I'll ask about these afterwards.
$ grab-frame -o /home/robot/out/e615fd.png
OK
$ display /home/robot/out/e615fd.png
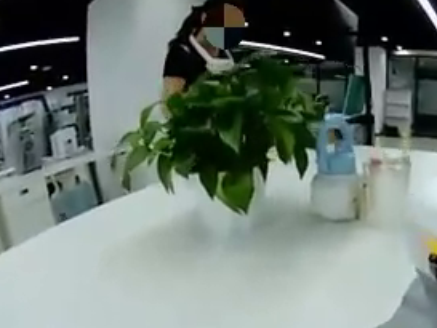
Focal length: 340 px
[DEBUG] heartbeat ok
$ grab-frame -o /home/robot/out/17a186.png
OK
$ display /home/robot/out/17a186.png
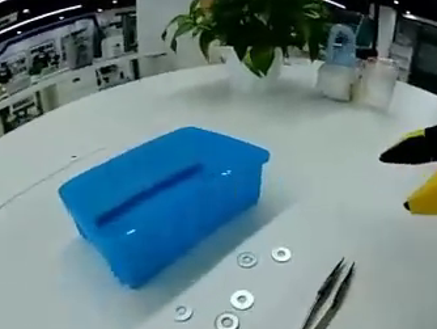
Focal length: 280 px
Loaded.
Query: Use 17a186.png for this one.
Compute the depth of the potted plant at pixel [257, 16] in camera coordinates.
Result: 19.9 inches
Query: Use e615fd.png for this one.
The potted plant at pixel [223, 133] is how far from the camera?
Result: 20.8 inches
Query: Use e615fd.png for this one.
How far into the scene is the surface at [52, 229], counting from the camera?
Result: 35.2 inches
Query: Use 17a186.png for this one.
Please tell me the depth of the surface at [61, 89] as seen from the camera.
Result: 85.2 inches
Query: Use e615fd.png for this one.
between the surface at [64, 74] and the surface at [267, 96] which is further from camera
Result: The surface at [64, 74]
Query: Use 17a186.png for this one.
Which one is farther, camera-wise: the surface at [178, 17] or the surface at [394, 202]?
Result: The surface at [178, 17]
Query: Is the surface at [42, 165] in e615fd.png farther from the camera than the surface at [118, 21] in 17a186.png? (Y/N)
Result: N
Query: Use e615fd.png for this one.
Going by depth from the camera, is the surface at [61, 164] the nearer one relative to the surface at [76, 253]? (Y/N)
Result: N
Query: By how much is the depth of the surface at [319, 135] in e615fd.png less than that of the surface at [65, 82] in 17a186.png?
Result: 60.4 inches
